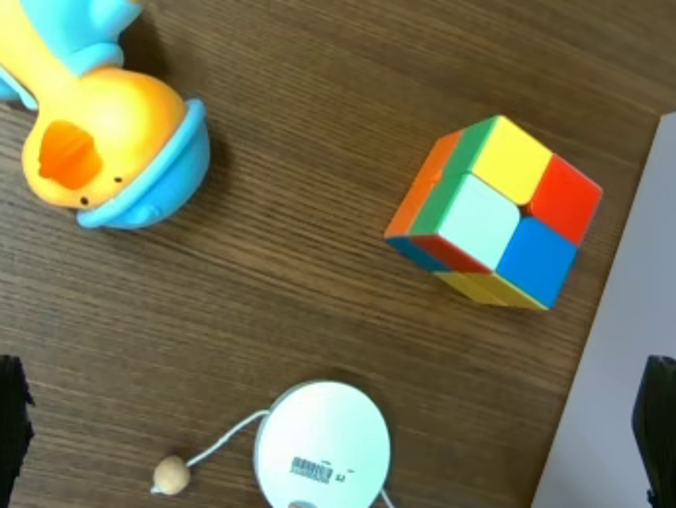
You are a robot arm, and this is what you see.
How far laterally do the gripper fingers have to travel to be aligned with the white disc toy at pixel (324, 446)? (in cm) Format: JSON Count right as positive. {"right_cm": -0.3}
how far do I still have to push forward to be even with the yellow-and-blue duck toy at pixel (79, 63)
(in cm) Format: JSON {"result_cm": 11.3}
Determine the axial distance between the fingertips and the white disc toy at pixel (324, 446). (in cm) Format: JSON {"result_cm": 8.8}
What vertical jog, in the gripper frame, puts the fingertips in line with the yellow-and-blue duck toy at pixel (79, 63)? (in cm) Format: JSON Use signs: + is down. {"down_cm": -1.5}
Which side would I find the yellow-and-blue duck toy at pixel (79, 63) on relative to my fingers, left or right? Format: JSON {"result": "left"}
